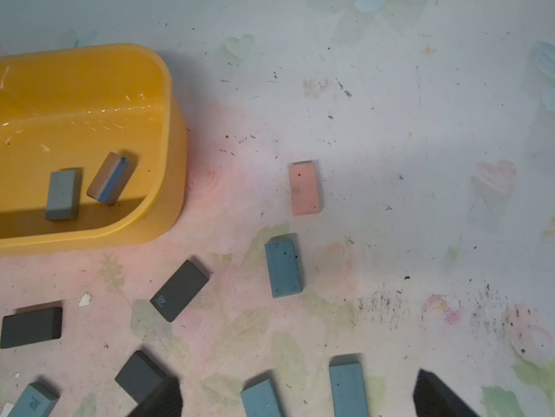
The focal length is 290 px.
<question>Suppose the blue-grey eraser at 351,409 and the striped eraser at 113,175 swapped positions. From the camera's view, which side of the blue-grey eraser at 351,409 would the striped eraser at 113,175 sit on, right or left?</question>
<answer>Right</answer>
<question>Suppose you trimmed away the right half of the picture. Would most of the striped eraser at 113,175 remain?</question>
<answer>Yes</answer>
